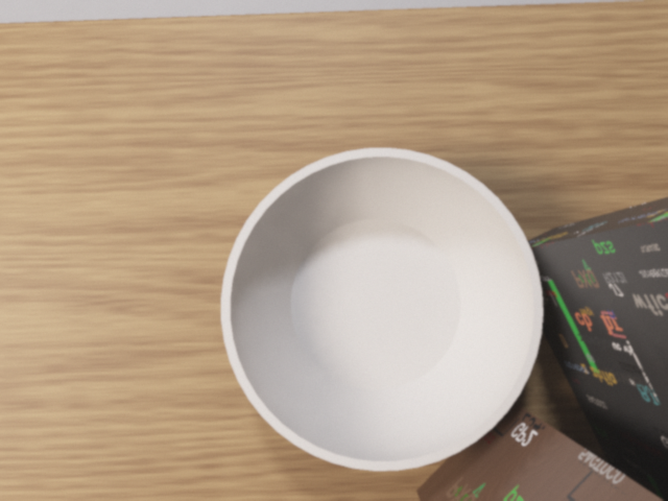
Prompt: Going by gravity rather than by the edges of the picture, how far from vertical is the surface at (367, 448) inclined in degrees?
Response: 21

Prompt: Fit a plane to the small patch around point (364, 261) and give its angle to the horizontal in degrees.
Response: 0

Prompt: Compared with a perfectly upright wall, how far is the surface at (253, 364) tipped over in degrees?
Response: 22

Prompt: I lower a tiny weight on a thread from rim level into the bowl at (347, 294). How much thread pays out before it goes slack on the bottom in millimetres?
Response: 37

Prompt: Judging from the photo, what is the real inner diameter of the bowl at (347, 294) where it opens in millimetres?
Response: 131

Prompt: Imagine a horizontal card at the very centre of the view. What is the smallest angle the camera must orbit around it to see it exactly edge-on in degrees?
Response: 86

